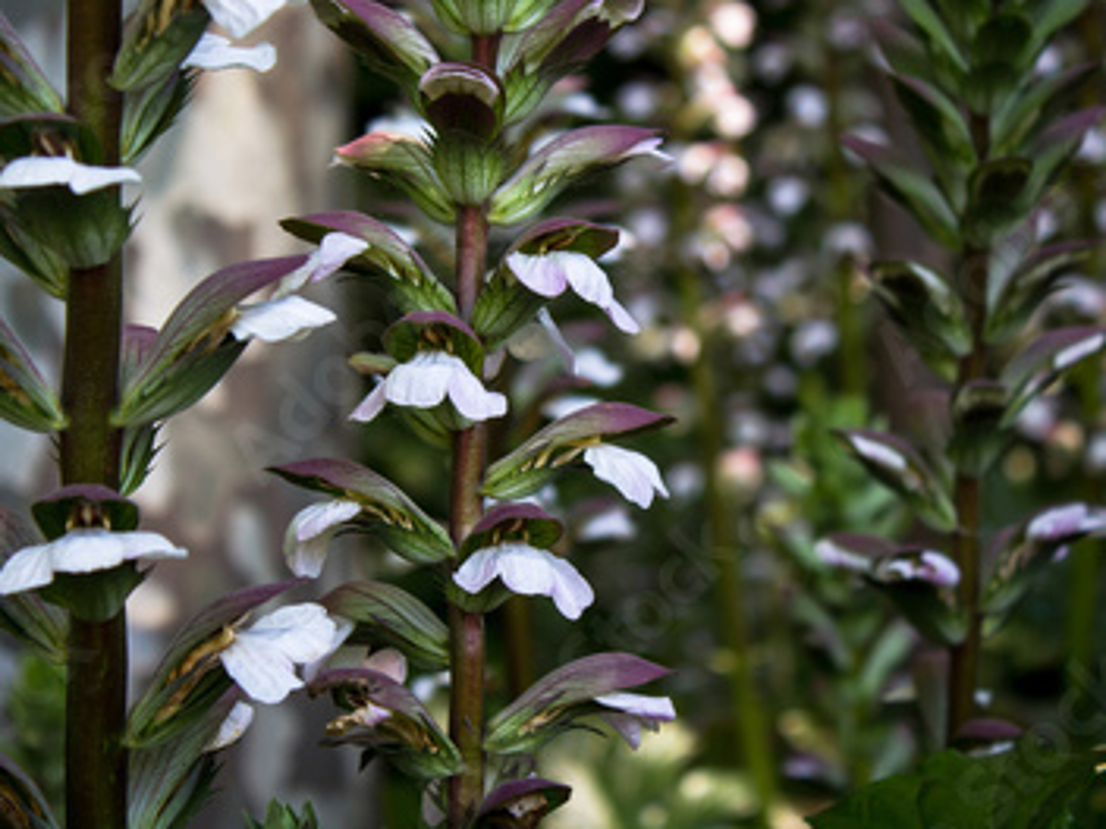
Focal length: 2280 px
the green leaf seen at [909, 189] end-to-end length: 5.0 centimetres.
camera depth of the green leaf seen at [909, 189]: 74.2 centimetres.
